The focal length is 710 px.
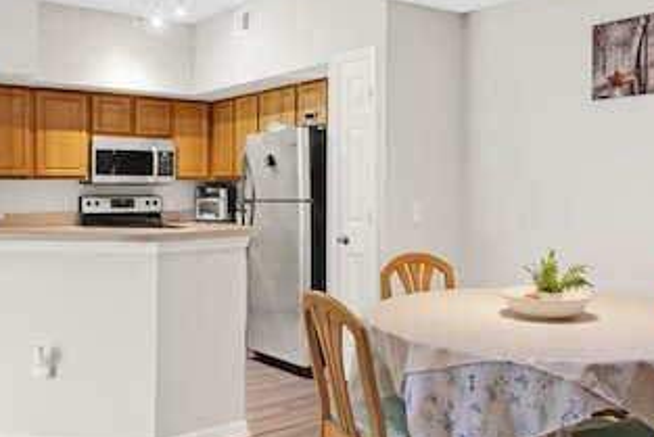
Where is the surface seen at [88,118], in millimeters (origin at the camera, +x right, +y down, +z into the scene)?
(-1984, -844, 5991)

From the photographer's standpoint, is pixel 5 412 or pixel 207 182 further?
pixel 207 182

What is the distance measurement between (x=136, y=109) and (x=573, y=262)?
3994 millimetres

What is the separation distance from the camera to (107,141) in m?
6.03

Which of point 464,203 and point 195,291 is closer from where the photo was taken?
point 195,291

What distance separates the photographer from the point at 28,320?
3.41 metres

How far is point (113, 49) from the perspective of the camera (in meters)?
5.92

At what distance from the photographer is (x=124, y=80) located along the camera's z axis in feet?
19.7

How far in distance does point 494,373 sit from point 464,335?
0.72 feet

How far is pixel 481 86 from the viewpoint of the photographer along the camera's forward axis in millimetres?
4383

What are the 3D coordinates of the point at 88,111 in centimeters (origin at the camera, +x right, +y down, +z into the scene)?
(-198, -90, 599)

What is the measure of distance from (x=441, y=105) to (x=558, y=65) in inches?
30.4

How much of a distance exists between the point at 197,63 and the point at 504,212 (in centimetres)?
325

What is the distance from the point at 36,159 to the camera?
5.73m

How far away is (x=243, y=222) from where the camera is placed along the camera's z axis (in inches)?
226

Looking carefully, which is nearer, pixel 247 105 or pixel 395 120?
pixel 395 120

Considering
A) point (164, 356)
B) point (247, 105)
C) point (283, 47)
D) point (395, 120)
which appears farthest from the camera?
point (247, 105)

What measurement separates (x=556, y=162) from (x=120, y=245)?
2.37m

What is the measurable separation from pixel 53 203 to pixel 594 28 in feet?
14.9

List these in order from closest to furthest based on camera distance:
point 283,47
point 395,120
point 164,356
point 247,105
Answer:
1. point 164,356
2. point 395,120
3. point 283,47
4. point 247,105

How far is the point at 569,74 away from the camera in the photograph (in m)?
3.88

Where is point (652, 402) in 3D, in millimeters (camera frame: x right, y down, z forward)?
(959, 538, 2094)

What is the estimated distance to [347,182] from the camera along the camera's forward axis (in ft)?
15.1
